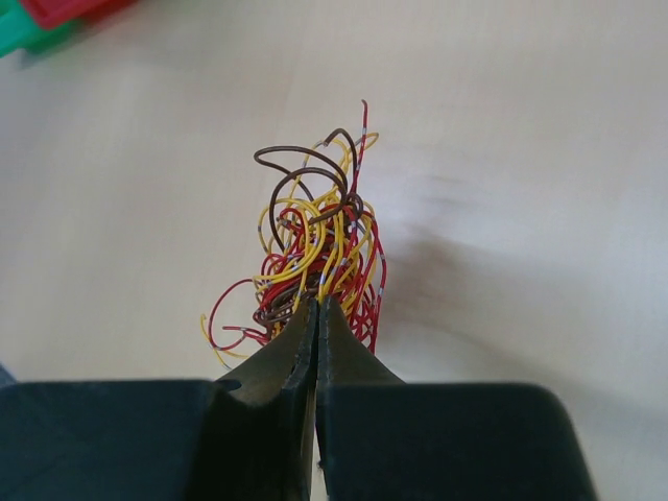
<question>What's the z-distance of point x=263, y=127 from the camera? (in centimetres) Number only.</question>
<answer>29.5</answer>
<question>What's the z-distance of point x=340, y=366 from the camera? (in centimetres) Number only.</question>
<answer>8.4</answer>
<question>What's the z-distance of point x=551, y=122 from the camera? (in centimetres) Number only.</question>
<answer>19.9</answer>
<question>What's the z-distance of point x=189, y=405 from the camera? (in centimetres) Number only.</question>
<answer>3.3</answer>
<question>What's the z-distance of point x=295, y=54 from the camera? (in centimetres) Number only.</question>
<answer>28.6</answer>
<question>What's the z-distance of point x=311, y=17 from the camera? (in centimetres) Number only.</question>
<answer>28.2</answer>
